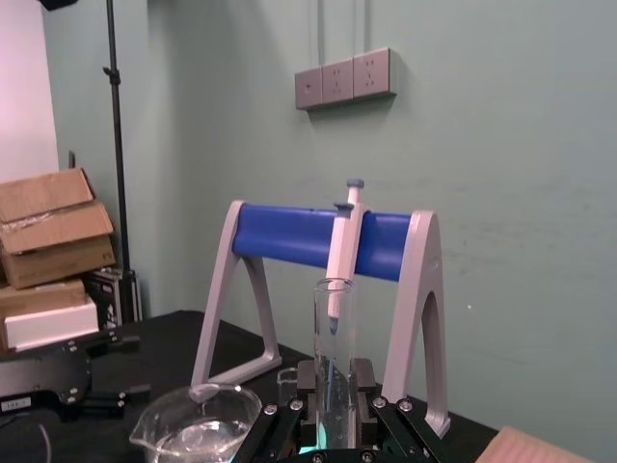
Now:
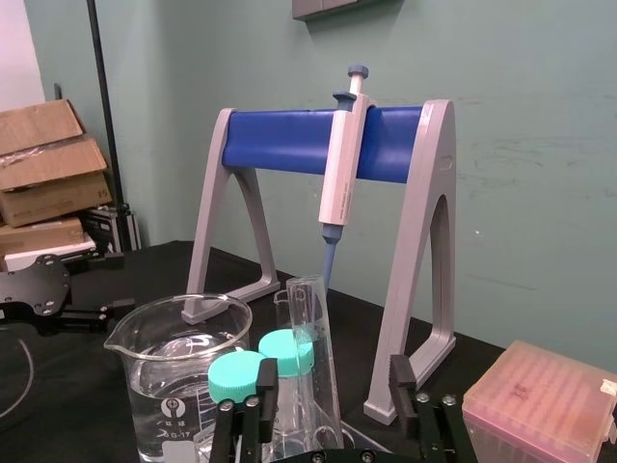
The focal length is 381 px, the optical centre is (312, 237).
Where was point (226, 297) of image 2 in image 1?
[239, 387]
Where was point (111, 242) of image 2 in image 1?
[112, 304]
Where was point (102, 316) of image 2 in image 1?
[121, 403]
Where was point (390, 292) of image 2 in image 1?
[387, 379]
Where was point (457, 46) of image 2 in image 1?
[442, 140]
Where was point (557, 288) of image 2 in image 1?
[548, 364]
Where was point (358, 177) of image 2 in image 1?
[356, 272]
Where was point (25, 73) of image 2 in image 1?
[43, 142]
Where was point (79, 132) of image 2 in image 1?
[90, 198]
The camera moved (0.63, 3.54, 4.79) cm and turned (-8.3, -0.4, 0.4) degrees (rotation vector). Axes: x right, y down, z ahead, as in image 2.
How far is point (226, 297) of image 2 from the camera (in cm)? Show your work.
Match in image 1: (239, 387)
Lens distortion: small
With the camera's turn undone = (239, 387) rotated by (8.3, 0.4, -0.4) degrees = (246, 327)
Parallax in y = 327 - 297 = 30 px
Pixels from centre = 327 - 237 = 90 px
Depth = (focal length * move down - pixels from centre * move ahead) / parallax = (381 * 3.54 - 90 * 4.79) / 30 = (1348.74 - 431.1) / 30 = 917.64 / 30 = 30.6 cm
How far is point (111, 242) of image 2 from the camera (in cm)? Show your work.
Match in image 1: (112, 304)
Lens distortion: small
With the camera's turn undone = (112, 304) rotated by (8.3, 0.4, -0.4) degrees = (119, 249)
Parallax in x = 119 - 111 = 8 px, too small to triangulate
Depth ~ 164.9 cm
